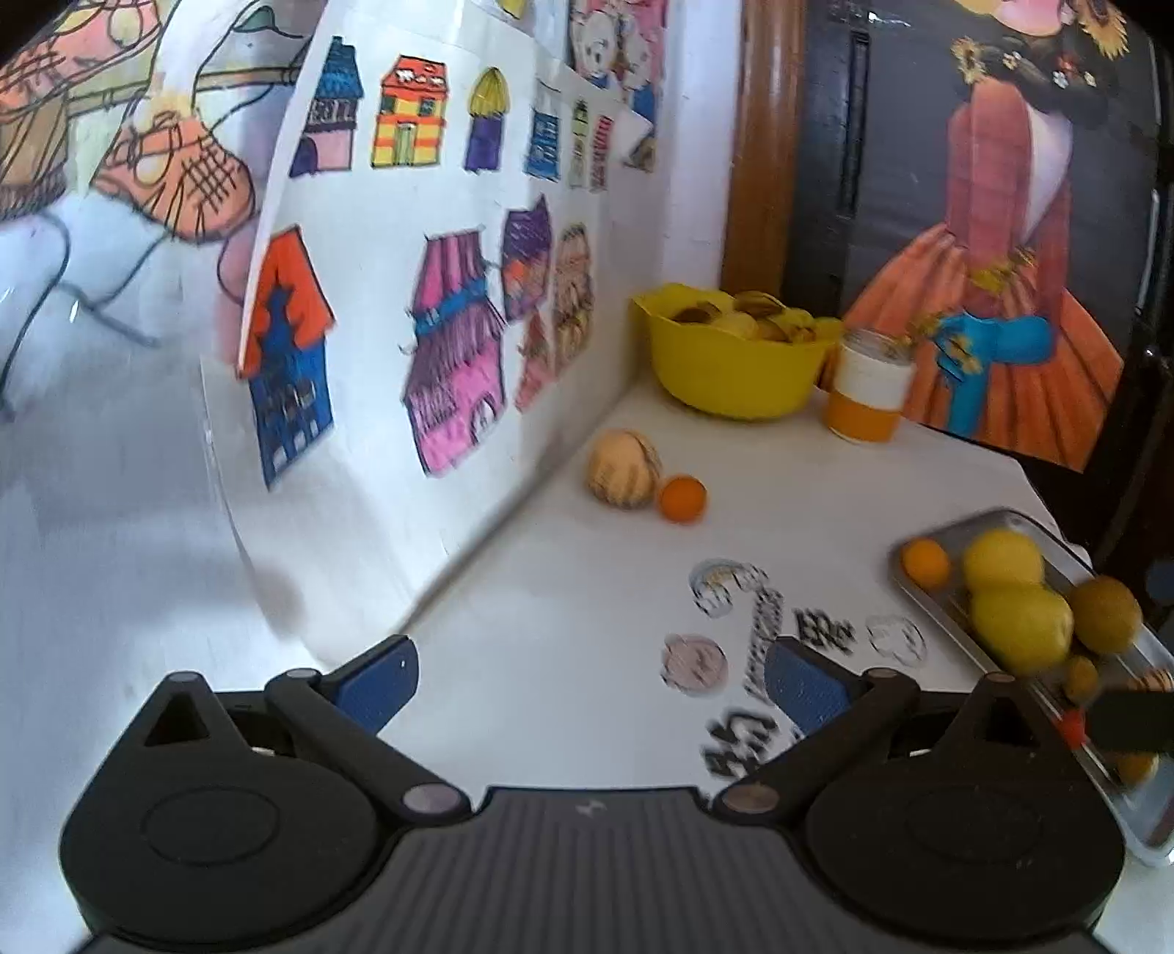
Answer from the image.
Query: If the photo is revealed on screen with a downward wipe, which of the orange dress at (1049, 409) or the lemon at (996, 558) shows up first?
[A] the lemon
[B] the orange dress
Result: [B] the orange dress
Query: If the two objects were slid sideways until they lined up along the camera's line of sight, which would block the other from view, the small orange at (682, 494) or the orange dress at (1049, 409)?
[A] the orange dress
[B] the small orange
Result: [B] the small orange
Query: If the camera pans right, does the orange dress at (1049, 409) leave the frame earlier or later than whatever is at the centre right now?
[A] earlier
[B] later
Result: [B] later
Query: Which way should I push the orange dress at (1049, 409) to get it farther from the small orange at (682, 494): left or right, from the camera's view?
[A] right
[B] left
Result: [A] right
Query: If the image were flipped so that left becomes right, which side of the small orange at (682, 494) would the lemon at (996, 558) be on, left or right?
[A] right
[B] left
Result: [B] left
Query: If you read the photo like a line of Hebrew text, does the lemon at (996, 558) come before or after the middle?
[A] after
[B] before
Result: [B] before
